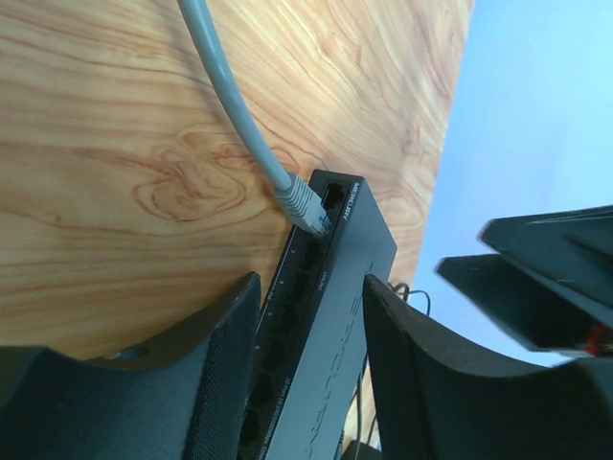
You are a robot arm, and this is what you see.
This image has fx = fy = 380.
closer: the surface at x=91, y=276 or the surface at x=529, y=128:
surface at x=91, y=276
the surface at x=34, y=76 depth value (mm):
70
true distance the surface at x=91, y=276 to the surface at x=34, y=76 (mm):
45
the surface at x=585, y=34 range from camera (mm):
439
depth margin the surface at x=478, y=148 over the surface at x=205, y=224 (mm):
374
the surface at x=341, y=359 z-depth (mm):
195
